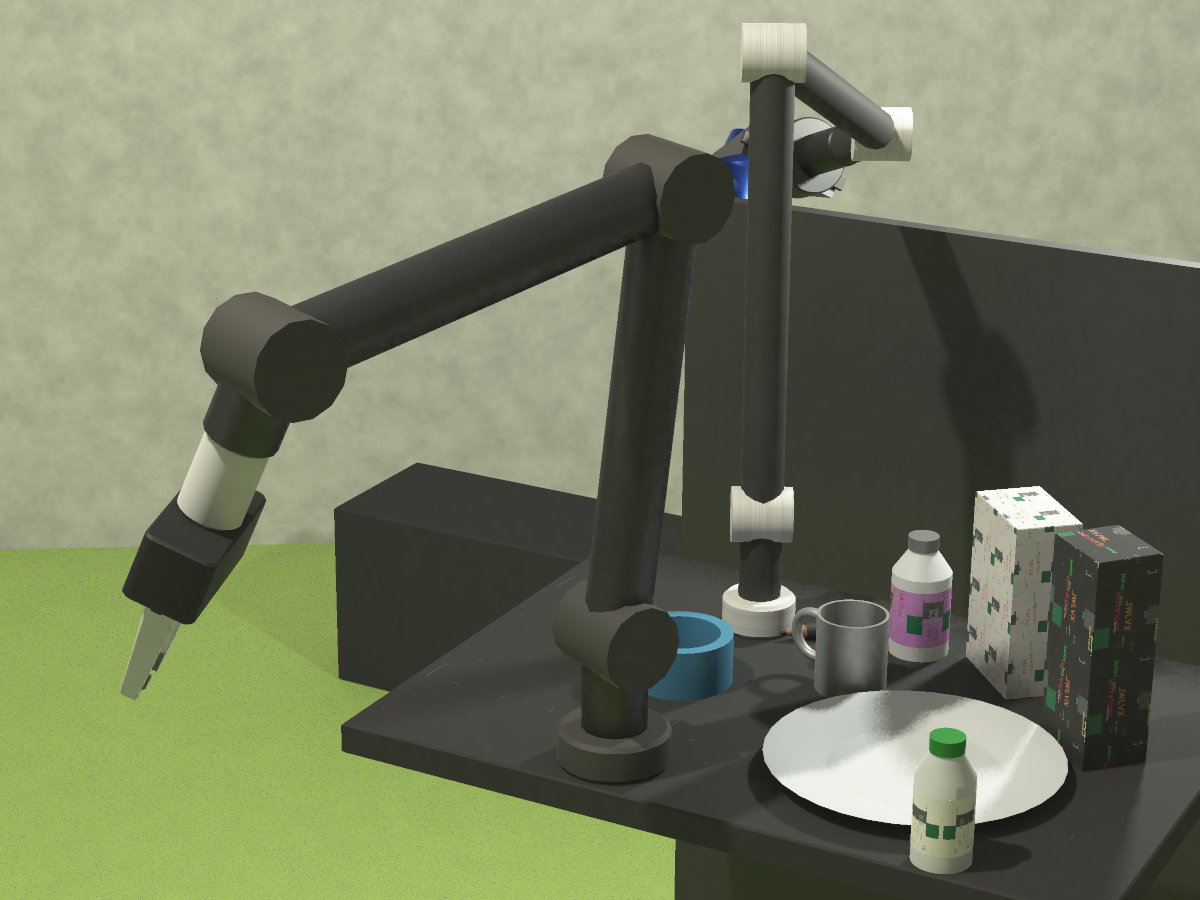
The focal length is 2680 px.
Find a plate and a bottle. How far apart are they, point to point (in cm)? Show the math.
Plate: at (890, 739), depth ≈ 242.8 cm
Bottle: at (920, 601), depth ≈ 257.6 cm
Difference across the image ≈ 12.5 cm
Depth difference = 257.6 − 242.8 = 14.8 cm
Total distance = √(difference across the image² + depth difference²) = √(12.5² + 14.8²) = 19.4 cm
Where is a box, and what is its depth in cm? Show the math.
Position in the image: (1013, 586)
Edges: (1017, 698), (1030, 487)
Span in the image = √((1030 − 1017)² + (698 − 487)²) = 211 px
Real span ≈ 20.0 cm
Distance from the camera = focal length × real span ÷ span in the image = 2680 × 20.0 ÷ 211 = 254.0 cm
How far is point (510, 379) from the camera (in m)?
5.118
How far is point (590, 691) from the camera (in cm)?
234.9
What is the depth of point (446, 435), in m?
5.148
